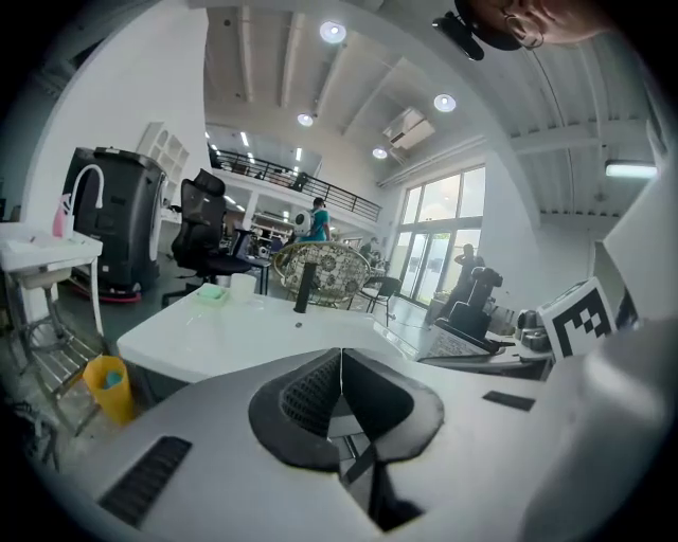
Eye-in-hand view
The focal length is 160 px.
Which of the spot at (375, 164) and the spot at (457, 323) is the camera farther from? -> The spot at (375, 164)
Work out how far the spot at (338, 303) is from the camera's viewpoint. (in centimetres) A rough figure will do. Spell it out. -> Eighty-six centimetres
Depth reading at the spot at (262, 183) in centimetres? A rough figure will do. Spell it out. -> Four hundred sixty-three centimetres
What's the distance from my viewpoint to the spot at (268, 134) in centimetres? A rough figure will do. Spell it out. -> Four hundred seventeen centimetres
Which one is deeper in the image, the spot at (441, 168) or the spot at (280, 327)? -> The spot at (441, 168)
